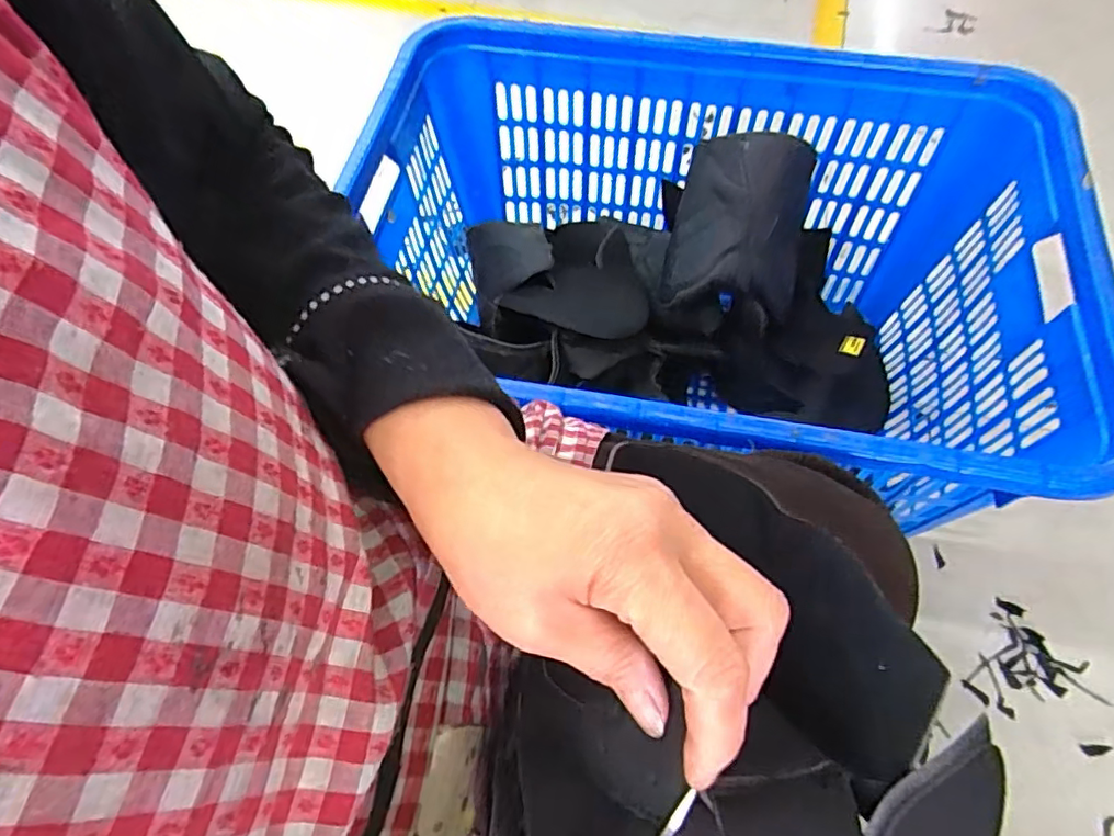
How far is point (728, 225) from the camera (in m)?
0.72
